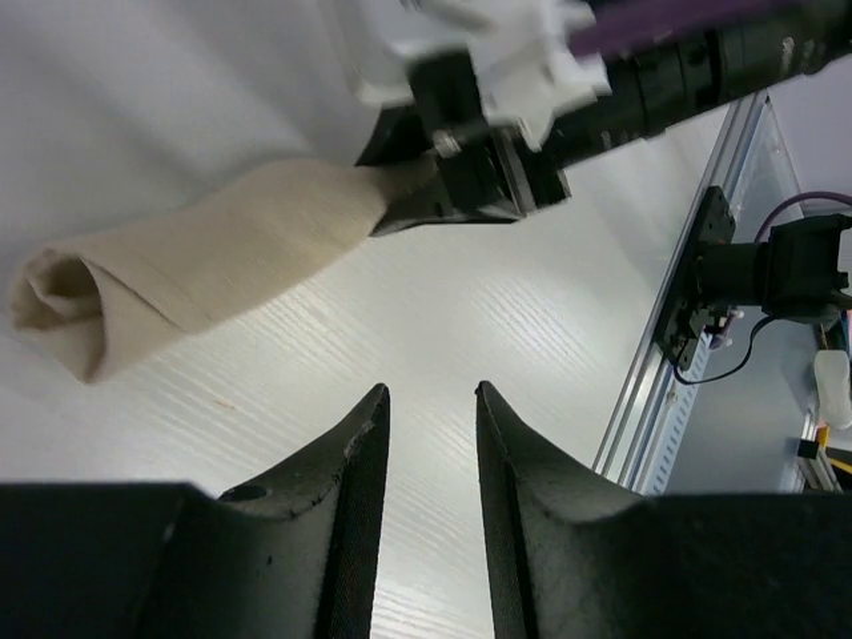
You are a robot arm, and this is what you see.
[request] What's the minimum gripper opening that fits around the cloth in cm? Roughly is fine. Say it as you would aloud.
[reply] five centimetres
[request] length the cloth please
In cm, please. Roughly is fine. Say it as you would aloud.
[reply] sixteen centimetres
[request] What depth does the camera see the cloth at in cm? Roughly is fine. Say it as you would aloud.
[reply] nineteen centimetres
